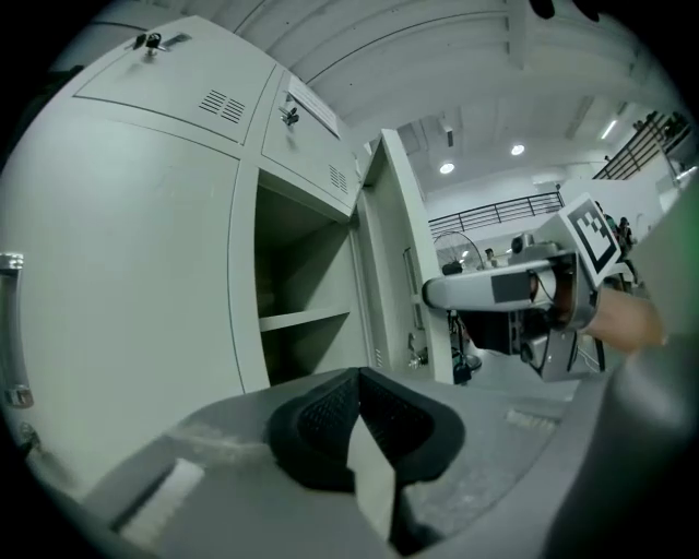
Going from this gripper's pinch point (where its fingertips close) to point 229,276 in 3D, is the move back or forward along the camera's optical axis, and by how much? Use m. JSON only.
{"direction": "forward", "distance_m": 0.034}

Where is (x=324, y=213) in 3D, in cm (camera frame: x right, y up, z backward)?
(-6.6, 15.7, -33.8)

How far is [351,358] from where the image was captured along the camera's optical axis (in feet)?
1.35

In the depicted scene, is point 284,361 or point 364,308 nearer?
point 364,308

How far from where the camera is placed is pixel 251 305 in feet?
0.52

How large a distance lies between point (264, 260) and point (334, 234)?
0.33 metres

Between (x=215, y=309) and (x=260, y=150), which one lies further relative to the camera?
(x=260, y=150)

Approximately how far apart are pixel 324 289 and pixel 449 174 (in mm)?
6515

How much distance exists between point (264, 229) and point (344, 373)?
43.3 cm

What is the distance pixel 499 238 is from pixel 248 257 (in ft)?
20.95

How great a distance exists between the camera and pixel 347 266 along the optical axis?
42.3 centimetres

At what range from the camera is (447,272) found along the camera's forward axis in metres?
1.62

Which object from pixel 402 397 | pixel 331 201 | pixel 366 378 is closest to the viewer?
pixel 402 397

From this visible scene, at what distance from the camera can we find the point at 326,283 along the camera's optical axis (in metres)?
0.46

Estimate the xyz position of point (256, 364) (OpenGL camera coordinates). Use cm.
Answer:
(-10.4, -8.2, -14.9)

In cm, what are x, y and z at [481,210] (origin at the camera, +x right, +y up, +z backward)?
(422.9, 254.9, -449.4)

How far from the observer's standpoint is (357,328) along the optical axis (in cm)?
40.4

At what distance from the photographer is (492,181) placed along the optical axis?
4099mm

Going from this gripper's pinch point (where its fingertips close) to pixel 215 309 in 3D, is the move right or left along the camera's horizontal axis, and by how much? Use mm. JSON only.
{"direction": "left", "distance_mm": 138}

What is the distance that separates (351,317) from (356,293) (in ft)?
0.21

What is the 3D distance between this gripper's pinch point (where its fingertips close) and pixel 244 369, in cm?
12.6

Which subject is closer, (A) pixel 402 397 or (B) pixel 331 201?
(A) pixel 402 397

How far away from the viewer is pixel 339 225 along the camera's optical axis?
43.7 centimetres

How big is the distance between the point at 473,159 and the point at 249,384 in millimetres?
6700

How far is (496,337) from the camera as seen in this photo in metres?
0.13

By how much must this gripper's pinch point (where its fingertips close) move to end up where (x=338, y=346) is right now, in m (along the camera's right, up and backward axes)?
(-0.055, -0.114, -0.327)

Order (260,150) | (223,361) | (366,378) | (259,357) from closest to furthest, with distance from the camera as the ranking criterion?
(366,378)
(223,361)
(259,357)
(260,150)
